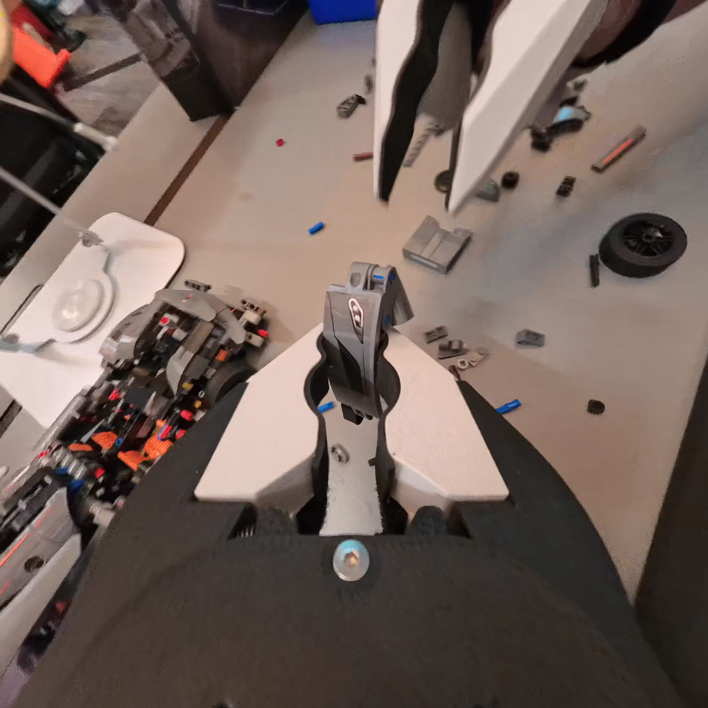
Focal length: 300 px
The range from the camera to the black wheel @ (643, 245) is 19.7 cm.
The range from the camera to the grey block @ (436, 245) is 23.9 cm.
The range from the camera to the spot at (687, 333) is 18.7 cm.
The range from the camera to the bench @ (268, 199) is 31.3 cm.
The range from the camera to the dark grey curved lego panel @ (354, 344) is 11.2 cm.
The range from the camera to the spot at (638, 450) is 17.6 cm.
